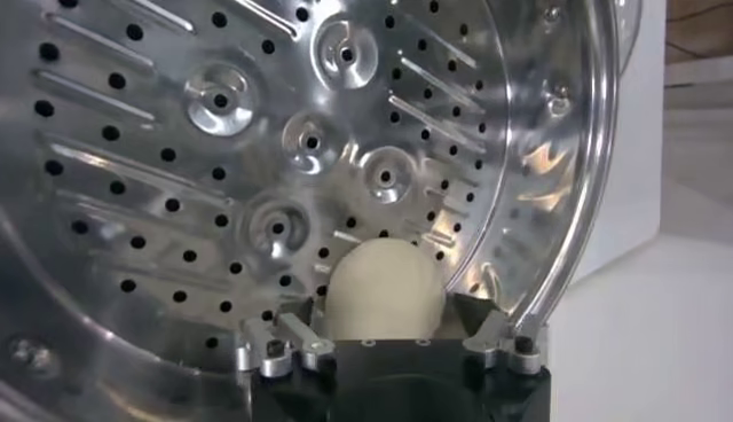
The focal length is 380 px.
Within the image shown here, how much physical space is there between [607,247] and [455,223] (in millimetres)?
446

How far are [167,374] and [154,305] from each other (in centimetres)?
3.6

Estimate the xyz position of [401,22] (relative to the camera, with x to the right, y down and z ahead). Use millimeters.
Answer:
(19, -114, 219)

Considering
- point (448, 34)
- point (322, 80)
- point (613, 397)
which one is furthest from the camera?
point (613, 397)

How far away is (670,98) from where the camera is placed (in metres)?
1.18

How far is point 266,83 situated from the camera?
0.635 feet

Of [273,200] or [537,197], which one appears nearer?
[273,200]

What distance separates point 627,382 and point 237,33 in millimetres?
498

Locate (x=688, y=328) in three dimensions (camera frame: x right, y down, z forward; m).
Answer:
(0.391, 0.135, 0.456)

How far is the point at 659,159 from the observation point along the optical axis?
0.59 metres

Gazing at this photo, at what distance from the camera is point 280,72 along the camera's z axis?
0.20 meters

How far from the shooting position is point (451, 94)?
243mm

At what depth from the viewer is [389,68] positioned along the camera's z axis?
0.726 ft

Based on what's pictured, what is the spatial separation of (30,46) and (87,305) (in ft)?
0.37

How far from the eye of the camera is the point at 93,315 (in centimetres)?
17.9

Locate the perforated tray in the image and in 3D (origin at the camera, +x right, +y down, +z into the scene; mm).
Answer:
(230, 172), at (-72, -24, 196)

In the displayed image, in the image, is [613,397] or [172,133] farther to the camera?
[613,397]

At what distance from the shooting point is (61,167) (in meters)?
0.16

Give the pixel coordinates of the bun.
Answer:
(384, 289)
